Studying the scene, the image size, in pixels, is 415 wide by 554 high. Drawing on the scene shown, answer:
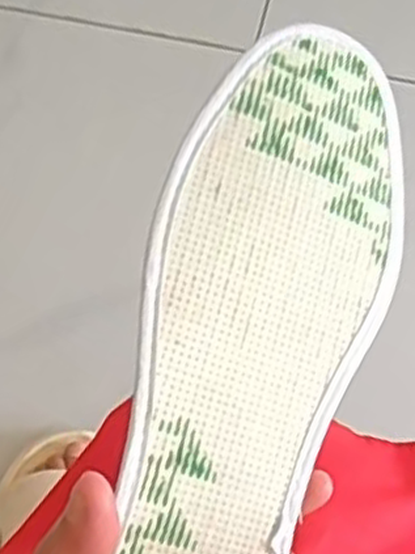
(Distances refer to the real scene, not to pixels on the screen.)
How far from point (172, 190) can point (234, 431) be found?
0.074 m

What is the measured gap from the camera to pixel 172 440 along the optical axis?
0.752 feet

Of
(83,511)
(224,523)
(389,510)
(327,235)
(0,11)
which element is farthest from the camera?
(0,11)

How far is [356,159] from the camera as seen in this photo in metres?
0.271

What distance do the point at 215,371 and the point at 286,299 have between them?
0.033 m

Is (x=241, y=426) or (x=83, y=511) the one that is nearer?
(x=83, y=511)

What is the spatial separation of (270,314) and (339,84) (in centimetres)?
8.3

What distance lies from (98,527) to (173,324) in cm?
6.2

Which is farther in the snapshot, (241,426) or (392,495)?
(392,495)

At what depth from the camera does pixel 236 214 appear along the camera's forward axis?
0.250m

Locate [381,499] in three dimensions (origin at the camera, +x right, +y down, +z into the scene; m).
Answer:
(0.078, 0.099, 0.357)

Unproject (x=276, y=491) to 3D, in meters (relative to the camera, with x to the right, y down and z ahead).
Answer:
(0.021, 0.064, 0.238)

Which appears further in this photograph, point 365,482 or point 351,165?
point 365,482

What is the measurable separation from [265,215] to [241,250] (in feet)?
0.047

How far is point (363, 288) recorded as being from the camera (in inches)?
10.29

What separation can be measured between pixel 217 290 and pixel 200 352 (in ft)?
0.065

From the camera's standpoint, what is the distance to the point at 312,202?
261 millimetres

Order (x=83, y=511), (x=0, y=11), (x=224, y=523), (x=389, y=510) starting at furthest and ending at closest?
(x=0, y=11), (x=389, y=510), (x=224, y=523), (x=83, y=511)

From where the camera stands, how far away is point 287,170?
0.851ft

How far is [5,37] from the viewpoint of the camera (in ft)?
3.110

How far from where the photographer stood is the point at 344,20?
0.971 meters

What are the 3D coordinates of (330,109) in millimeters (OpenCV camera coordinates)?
(40, -54, 273)

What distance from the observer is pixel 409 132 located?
89.9 cm
